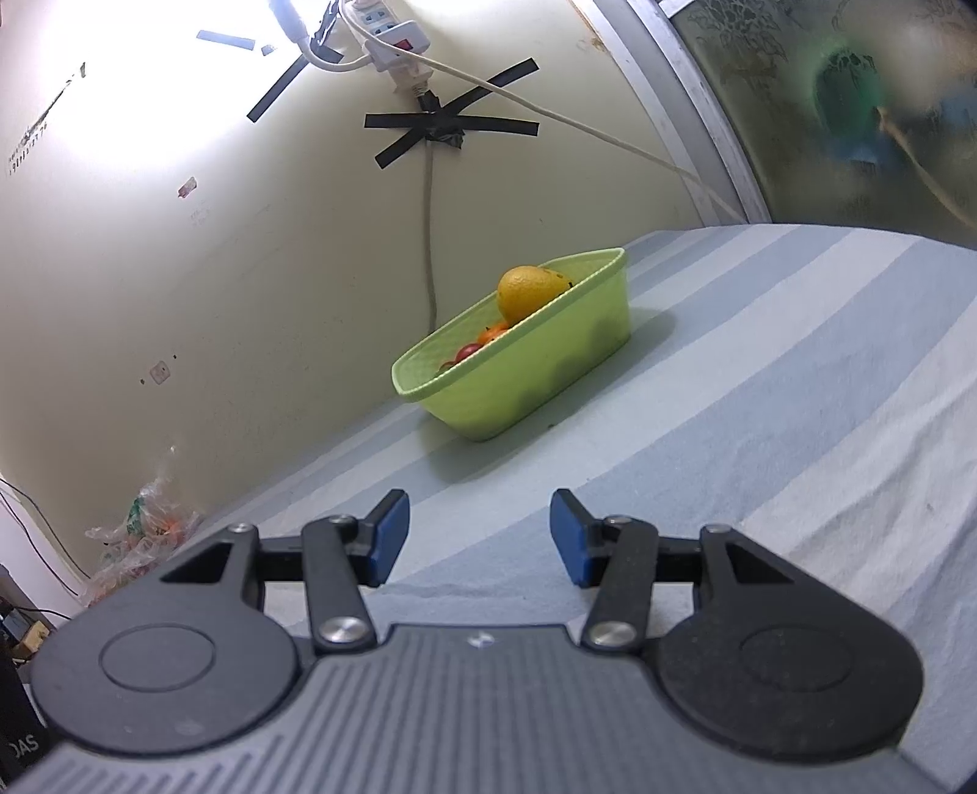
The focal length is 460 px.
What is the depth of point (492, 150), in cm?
47.6
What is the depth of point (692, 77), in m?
0.38
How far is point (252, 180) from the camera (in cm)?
46.3
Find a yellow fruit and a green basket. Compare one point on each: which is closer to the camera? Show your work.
Yellow fruit: pixel (527, 287), depth ≈ 32.9 cm
Green basket: pixel (500, 384), depth ≈ 25.4 cm
Comparison: 25.4 < 32.9
Closer to the camera: green basket
